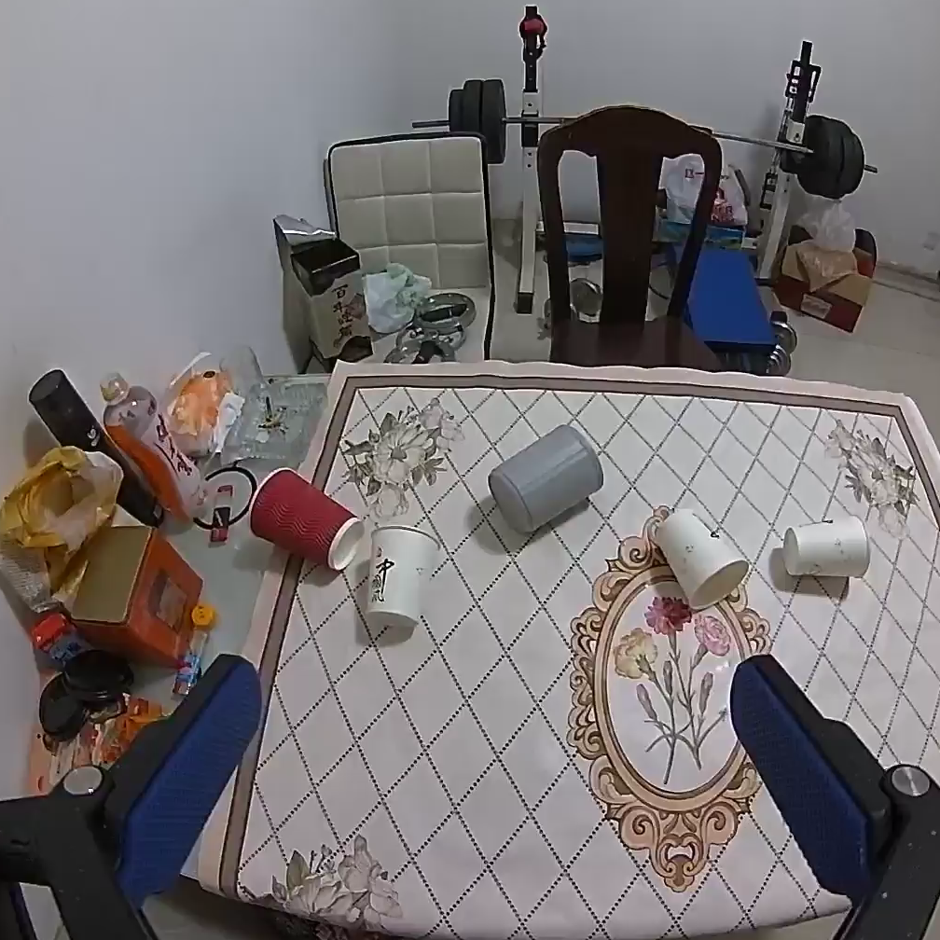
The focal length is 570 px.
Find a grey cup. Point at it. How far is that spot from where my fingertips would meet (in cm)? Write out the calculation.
Where the fingertips would meet: at (490, 639), depth ~ 13.1 cm
Grey cup: at (558, 470), depth ~ 58.6 cm
Ahead = object depth - fingertip depth = 58.6 - 13.1 = 45.5 cm
Right of the fingertips ~ 6.9 cm
Down from the fingertips ~ -5.5 cm
Total distance = sqrt(ahead**2 + right**2 + down**2) = sqrt(45.5**2 + 6.9**2 + (-5.5)**2) = 46.3 cm
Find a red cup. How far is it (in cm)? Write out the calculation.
Pixel: (293, 512)
Edge pixels: (291, 551), (321, 491)
Apparent size = sqrt((321 - 291)**2 + (551 - 491)**2) = 67 px
Physical size ~ 7.2 cm
Distance = focal length * physical size / apparent size = 570 * 7.2 / 67 = 61.3 cm
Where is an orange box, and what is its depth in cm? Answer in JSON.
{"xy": [138, 592], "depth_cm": 48.2}
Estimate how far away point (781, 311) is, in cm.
198.8
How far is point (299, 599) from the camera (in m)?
0.594
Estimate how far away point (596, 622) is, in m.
0.563
